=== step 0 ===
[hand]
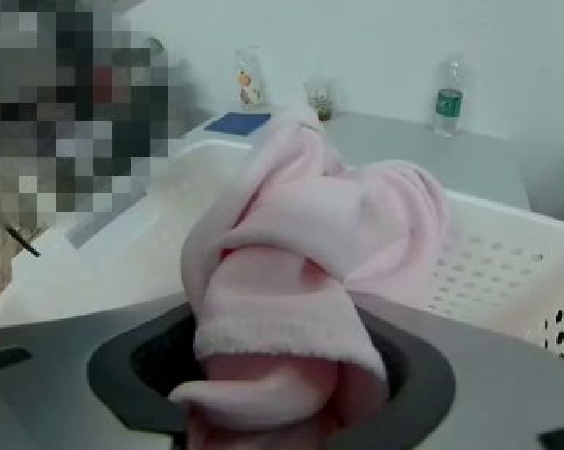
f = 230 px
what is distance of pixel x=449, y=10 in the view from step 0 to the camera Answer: 0.341 meters
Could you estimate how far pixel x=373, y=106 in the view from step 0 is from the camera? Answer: 0.641 meters
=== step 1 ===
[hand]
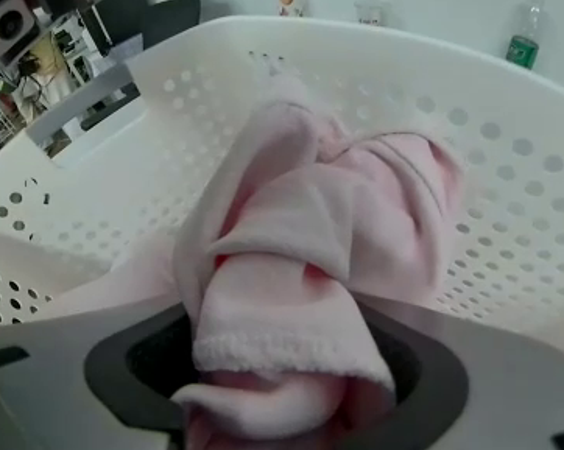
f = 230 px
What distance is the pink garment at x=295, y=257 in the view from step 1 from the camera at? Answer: 0.085 meters
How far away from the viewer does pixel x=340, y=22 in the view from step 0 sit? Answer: 0.499 meters
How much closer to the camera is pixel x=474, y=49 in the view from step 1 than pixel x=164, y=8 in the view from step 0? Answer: 0.350 meters
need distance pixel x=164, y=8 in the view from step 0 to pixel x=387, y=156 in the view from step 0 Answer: 1.152 meters
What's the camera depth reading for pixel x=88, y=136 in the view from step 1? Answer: 0.487 meters
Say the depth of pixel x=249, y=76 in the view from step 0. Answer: 0.737 meters
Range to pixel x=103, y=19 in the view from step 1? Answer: 0.914 meters
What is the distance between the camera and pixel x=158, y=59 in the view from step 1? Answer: 0.132 meters
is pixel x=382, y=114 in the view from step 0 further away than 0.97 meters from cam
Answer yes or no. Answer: no
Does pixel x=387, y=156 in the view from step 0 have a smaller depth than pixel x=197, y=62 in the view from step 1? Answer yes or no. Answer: no
